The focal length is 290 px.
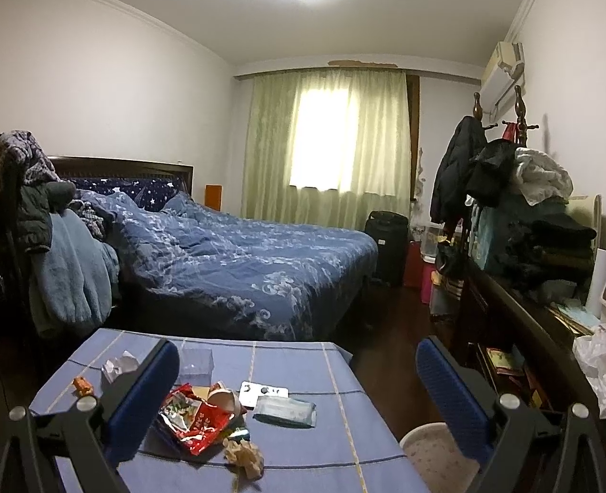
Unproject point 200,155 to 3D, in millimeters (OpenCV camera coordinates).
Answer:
(-1215, -1089, 3233)

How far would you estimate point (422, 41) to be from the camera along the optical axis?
225.3cm

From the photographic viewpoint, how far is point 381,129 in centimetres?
304.9

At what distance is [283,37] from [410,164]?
200.5cm

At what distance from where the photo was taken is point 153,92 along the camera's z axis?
2357 mm

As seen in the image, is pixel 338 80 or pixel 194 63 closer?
pixel 194 63

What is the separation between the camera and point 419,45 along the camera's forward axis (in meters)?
2.34

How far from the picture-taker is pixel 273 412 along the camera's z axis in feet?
1.28

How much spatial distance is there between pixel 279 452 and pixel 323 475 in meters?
0.07

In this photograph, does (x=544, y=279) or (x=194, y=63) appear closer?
(x=544, y=279)

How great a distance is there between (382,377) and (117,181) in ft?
7.59

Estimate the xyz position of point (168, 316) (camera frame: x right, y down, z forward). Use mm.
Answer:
(-410, 212, 810)

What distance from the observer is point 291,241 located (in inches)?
63.08

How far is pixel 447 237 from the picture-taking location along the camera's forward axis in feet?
6.14

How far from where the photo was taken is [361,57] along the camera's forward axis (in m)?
2.88

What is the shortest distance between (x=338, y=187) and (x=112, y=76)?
267.5 cm

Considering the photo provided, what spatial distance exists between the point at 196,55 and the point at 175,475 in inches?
147.40

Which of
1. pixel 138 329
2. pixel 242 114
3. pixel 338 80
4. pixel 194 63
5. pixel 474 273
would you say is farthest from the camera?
pixel 242 114

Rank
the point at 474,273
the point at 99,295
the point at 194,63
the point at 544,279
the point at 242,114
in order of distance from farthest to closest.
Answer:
1. the point at 242,114
2. the point at 194,63
3. the point at 474,273
4. the point at 99,295
5. the point at 544,279

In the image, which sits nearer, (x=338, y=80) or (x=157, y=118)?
(x=157, y=118)

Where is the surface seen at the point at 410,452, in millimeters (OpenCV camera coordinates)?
(225, 423, 466)

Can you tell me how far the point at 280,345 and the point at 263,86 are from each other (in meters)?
3.69

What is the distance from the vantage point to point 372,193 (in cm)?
317.9
